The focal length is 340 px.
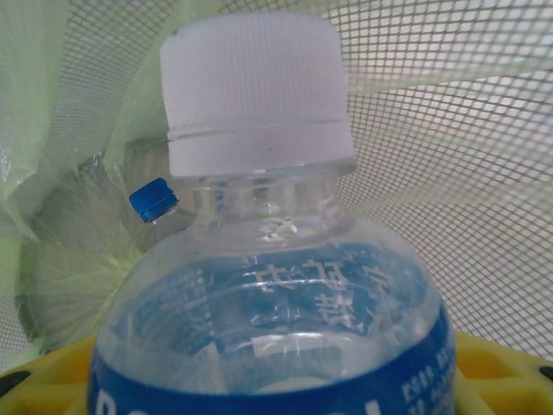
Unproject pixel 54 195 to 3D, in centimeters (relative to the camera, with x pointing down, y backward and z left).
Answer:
(-0.8, -25.2, 16.6)

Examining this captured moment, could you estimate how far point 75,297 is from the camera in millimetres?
263

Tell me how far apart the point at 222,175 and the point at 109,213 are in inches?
8.74

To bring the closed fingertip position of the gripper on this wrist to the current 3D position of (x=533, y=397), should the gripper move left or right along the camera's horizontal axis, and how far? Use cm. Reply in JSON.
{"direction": "right", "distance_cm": 4.1}

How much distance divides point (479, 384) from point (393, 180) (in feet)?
1.093

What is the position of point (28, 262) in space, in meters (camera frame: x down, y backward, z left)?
(0.041, -0.251, 0.186)

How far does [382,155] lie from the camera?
1.210 ft

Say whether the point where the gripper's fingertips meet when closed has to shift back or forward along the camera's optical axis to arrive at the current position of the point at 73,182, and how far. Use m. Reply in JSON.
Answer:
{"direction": "forward", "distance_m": 0.162}

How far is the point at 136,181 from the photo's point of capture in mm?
277

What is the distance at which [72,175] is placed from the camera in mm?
250

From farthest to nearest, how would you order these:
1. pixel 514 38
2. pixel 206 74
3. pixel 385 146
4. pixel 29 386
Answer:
pixel 385 146, pixel 514 38, pixel 206 74, pixel 29 386

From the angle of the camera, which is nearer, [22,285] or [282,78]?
[282,78]

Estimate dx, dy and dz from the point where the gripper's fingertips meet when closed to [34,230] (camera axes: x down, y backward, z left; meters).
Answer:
(-0.017, -0.158, 0.182)

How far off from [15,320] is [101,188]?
114 millimetres

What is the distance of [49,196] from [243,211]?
226 mm

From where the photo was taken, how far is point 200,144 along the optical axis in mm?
85

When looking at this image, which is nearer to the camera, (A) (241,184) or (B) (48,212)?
(A) (241,184)

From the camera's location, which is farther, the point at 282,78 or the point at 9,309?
the point at 9,309

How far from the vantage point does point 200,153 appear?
8.6 centimetres

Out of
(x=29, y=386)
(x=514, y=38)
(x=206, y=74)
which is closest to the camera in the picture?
(x=29, y=386)

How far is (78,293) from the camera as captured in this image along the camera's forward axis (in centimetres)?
26.4

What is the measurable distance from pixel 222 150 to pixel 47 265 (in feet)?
0.797

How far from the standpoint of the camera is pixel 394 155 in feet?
1.224

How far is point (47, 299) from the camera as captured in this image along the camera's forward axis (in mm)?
256

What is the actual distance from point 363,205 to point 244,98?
297 mm

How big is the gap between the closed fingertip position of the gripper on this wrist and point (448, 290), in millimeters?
378

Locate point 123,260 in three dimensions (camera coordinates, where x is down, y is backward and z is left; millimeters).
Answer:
(44, -276, 126)
